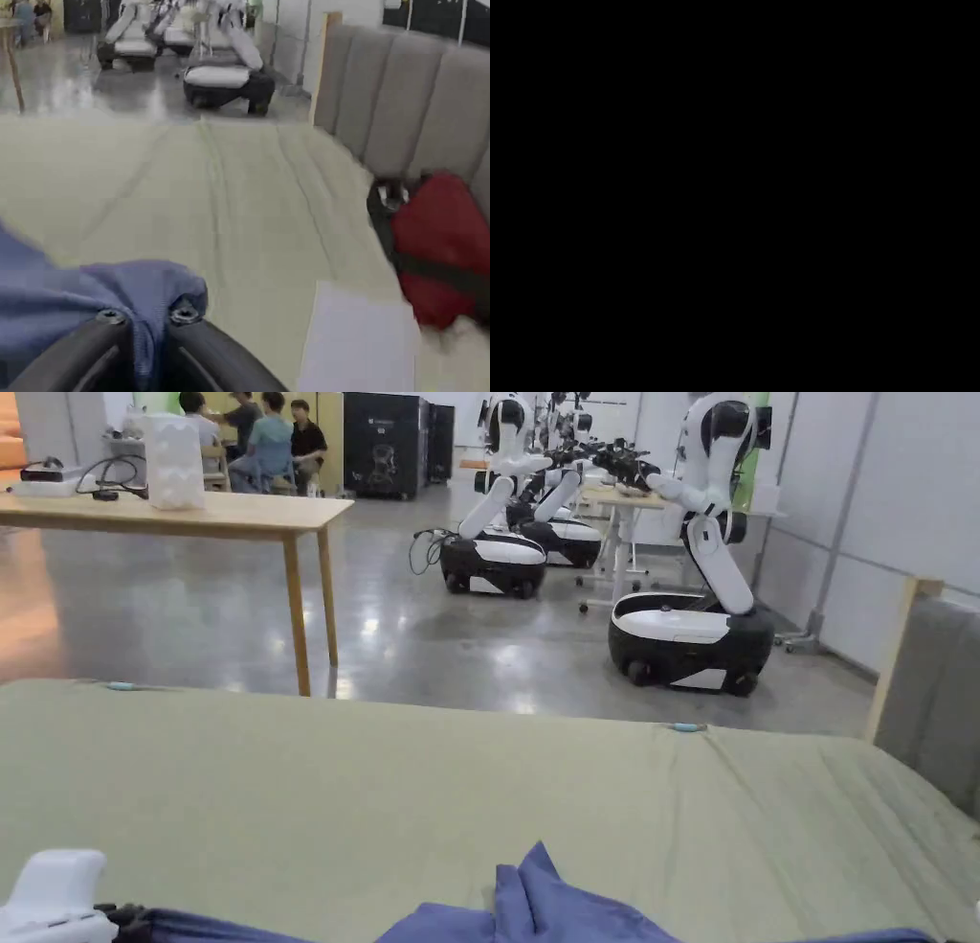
please estimate depth for the spot at pixel [356, 251]
[A] 24 cm
[B] 51 cm
B
How much farther off is the spot at pixel [292, 63] than the spot at pixel [145, 95]?
[A] 61 cm
[B] 267 cm
[C] 29 cm
[D] 128 cm
A
How far is the spot at pixel [228, 91] from where the picture was taken?
[A] 118 cm
[B] 61 cm
[C] 226 cm
[D] 435 cm
C
How far off is the spot at pixel [350, 117] from whoever took this picture?
[A] 123 cm
[B] 83 cm
B
How far is the spot at pixel [368, 18] to the spot at pixel [356, 251]?
[A] 486 cm
[B] 232 cm
[C] 1017 cm
B
Check which of the spot at pixel [413, 209] and the spot at pixel [368, 18] is farther from the camera.
[A] the spot at pixel [413, 209]
[B] the spot at pixel [368, 18]
B
